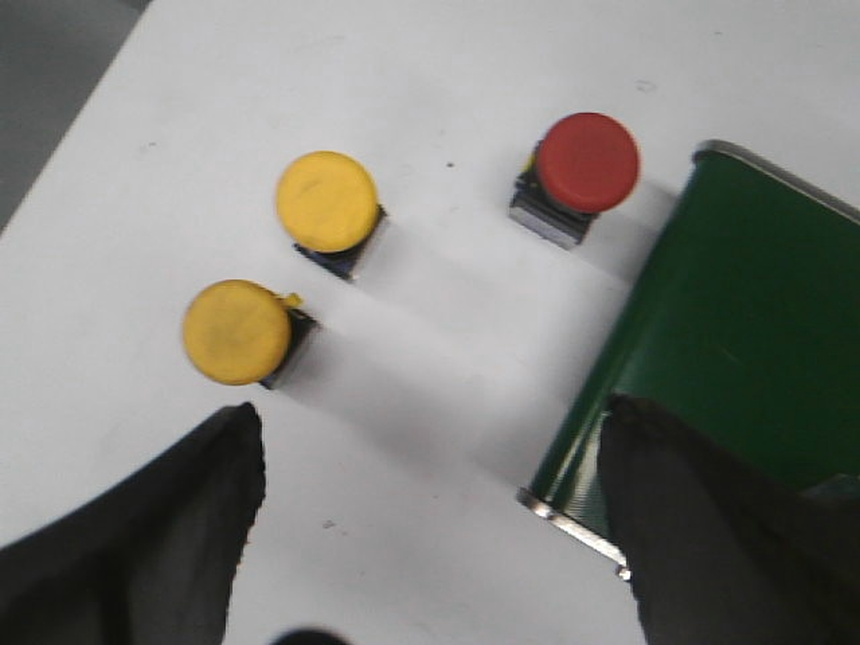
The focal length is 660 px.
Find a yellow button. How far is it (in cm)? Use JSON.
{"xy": [327, 200], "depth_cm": 24.5}
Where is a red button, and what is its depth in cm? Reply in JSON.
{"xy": [586, 161], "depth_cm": 24.9}
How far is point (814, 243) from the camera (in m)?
0.253
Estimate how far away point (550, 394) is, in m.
0.312
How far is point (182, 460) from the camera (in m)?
0.089
